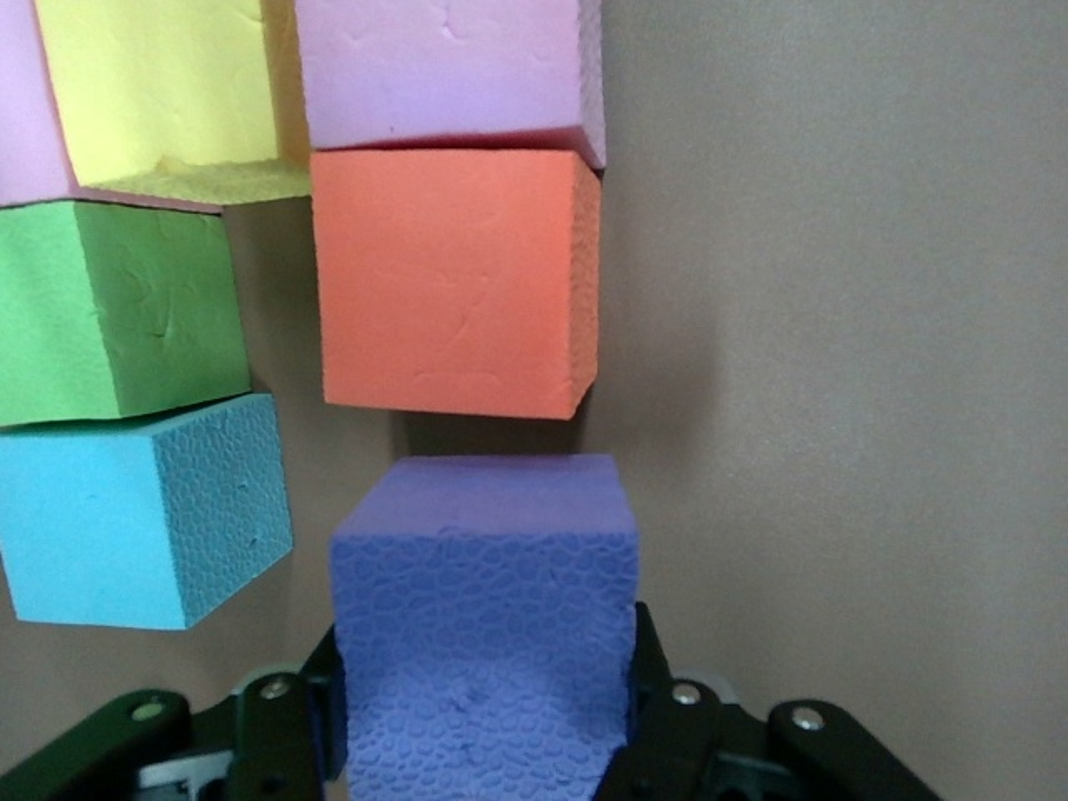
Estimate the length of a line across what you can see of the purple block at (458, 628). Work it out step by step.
Physical size ≈ 5.7 cm
Endpoints: (337, 628), (633, 628)
Apparent size = 633 − 337 = 296 px
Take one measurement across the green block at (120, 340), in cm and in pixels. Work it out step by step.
Physical size ≈ 5.7 cm
Endpoints: (112, 205), (126, 417)
Apparent size = √((126 − 112)² + (417 − 205)²) = 212 px
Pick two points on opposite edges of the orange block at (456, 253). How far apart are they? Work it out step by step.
Physical size ≈ 5.8 cm
Endpoints: (456, 151), (456, 413)
Apparent size = 413 − 151 = 262 px
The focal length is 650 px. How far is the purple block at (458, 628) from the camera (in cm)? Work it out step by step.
Distance from the camera = focal length × physical size ÷ apparent size = 650 × 5.7 ÷ 296 = 12.5 cm
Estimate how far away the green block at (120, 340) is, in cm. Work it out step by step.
Distance from the camera = focal length × physical size ÷ apparent size = 650 × 5.7 ÷ 212 = 17.5 cm
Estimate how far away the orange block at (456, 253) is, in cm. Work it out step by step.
Distance from the camera = focal length × physical size ÷ apparent size = 650 × 5.8 ÷ 262 = 14.4 cm
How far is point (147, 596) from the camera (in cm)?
18.3
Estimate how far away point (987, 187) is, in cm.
17.1
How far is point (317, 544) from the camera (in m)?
0.24
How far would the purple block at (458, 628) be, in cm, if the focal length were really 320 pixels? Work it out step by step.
Distance from the camera = focal length × physical size ÷ apparent size = 320 × 5.7 ÷ 296 = 6.2 cm
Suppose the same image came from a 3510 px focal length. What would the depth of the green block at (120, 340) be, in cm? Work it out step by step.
Distance from the camera = focal length × physical size ÷ apparent size = 3510 × 5.7 ÷ 212 = 94.4 cm
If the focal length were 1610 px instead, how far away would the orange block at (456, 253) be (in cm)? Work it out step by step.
Distance from the camera = focal length × physical size ÷ apparent size = 1610 × 5.8 ÷ 262 = 35.6 cm
